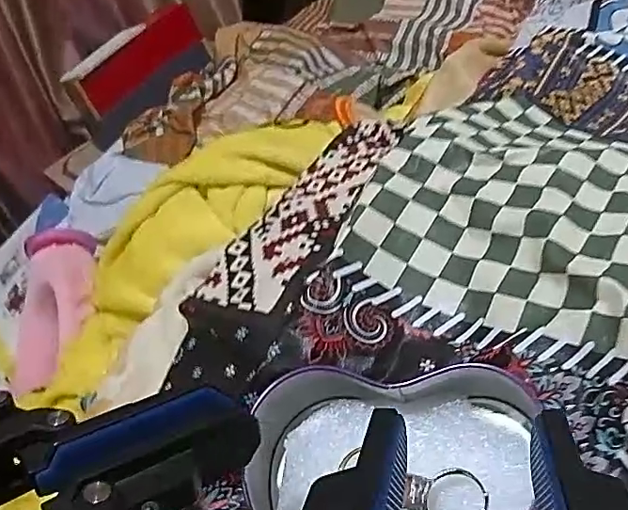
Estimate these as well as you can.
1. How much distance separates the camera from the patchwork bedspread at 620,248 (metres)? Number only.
0.208
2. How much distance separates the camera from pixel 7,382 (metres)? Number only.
0.641
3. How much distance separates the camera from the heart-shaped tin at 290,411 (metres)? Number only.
0.198
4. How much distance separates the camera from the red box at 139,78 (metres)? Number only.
1.067
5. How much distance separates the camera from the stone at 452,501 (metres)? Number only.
0.162
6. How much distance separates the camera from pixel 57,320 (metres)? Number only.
0.600
